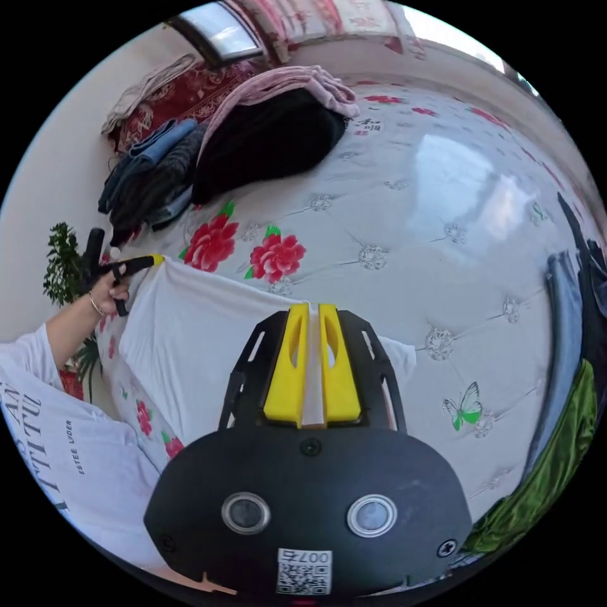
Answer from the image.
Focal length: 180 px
In this picture, how far from the camera is the spot at (192, 296) (centimetres)? Roughly is fine. Leave out the unit.
28
Would the spot at (205, 229) be more than 25 centimeters from the camera in this shot?
Yes.
If I'm looking through this camera, how far away is the spot at (332, 281) (centimetres)? Roughly is fine. Leave out the unit.
21
Estimate the true distance between the spot at (161, 341) and the spot at (192, 296). I need it in centimetres. Roughly is fine. Leave out the unit.
12
